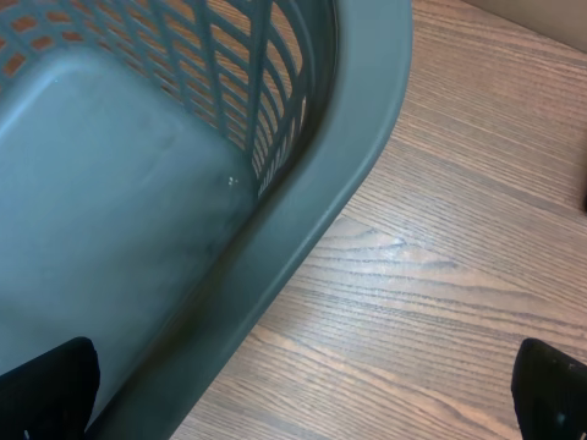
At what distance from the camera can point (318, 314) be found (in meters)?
0.370

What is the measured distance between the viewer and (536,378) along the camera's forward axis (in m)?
0.072

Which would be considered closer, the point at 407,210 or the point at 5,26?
the point at 5,26

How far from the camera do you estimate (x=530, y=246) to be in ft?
1.264

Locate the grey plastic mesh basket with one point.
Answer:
[322, 220]

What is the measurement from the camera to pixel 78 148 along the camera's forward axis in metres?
0.342

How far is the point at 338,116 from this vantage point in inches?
3.32

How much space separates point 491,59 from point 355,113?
39.7cm

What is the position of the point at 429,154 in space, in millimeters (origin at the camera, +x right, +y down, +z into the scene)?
(135, -65, 389)

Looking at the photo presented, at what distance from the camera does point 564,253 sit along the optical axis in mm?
386

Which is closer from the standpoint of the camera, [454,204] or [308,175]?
[308,175]

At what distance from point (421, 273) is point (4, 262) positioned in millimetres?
367

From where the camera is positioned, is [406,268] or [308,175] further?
[406,268]

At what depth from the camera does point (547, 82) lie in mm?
403

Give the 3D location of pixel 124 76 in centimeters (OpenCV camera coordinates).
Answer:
(-14.5, -12.3, 34.1)

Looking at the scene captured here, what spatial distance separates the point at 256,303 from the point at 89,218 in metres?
0.307

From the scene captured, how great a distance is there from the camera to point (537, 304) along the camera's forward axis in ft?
1.248

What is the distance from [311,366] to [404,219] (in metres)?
0.164
